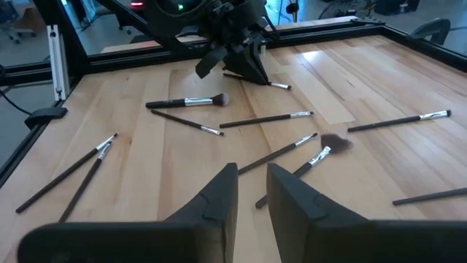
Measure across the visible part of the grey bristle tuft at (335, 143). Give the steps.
True span ~ 3.8 cm
Edges: (321, 143), (352, 143)
Span in pixels = 352 - 321 = 31 px
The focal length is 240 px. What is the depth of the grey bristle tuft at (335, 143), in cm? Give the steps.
Depth = focal length * true span / span in pixels = 240 * 3.8 / 31 = 29.4 cm
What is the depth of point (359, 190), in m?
0.24
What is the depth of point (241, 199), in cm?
24.8
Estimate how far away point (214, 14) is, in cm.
37.3
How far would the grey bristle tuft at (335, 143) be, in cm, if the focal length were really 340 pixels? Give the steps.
Depth = focal length * true span / span in pixels = 340 * 3.8 / 31 = 41.7 cm
